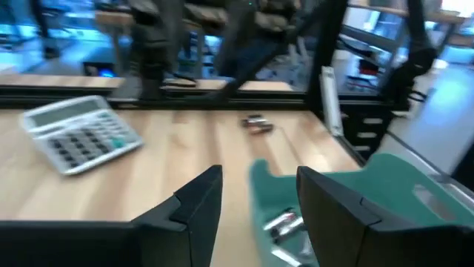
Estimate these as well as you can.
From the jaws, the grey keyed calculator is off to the left as seen in the photo.
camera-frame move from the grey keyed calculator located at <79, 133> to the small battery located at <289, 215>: 31.4 cm right, 9.8 cm down and 9.8 cm back
